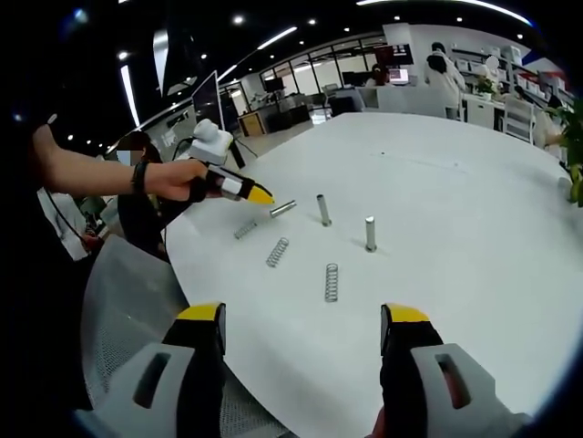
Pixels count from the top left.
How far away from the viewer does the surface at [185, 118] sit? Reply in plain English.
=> The surface at [185, 118] sits 4522 mm from the camera.
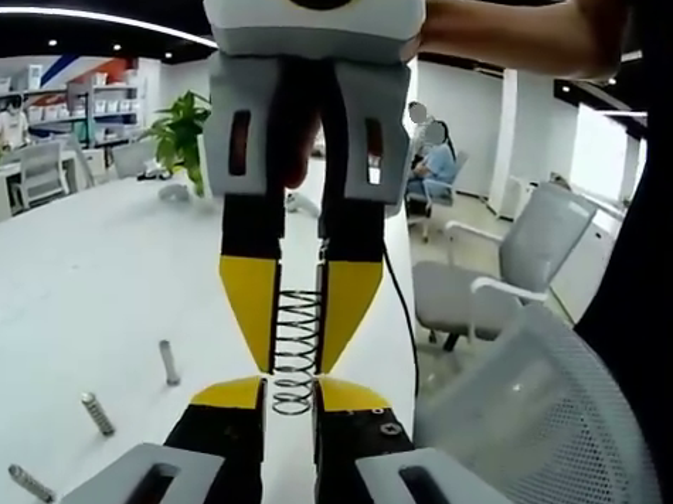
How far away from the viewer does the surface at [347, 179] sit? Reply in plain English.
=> The surface at [347, 179] sits 107 mm from the camera.
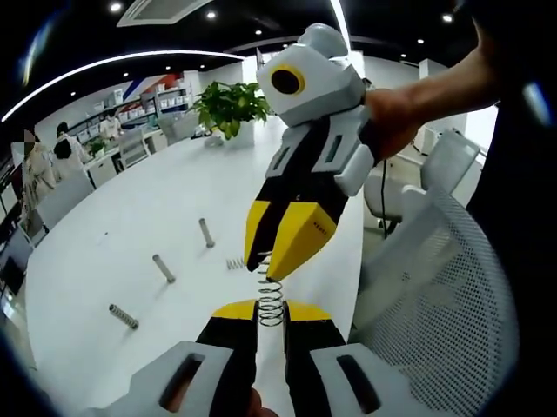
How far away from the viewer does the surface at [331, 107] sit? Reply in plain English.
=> The surface at [331, 107] sits 116 mm from the camera.
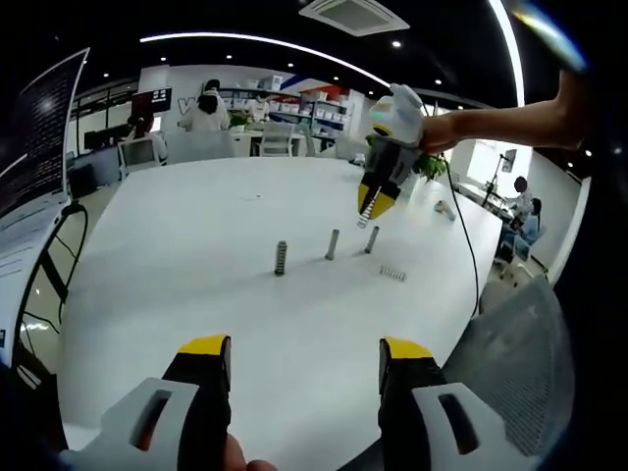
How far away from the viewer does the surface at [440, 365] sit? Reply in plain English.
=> The surface at [440, 365] sits 210 mm from the camera.
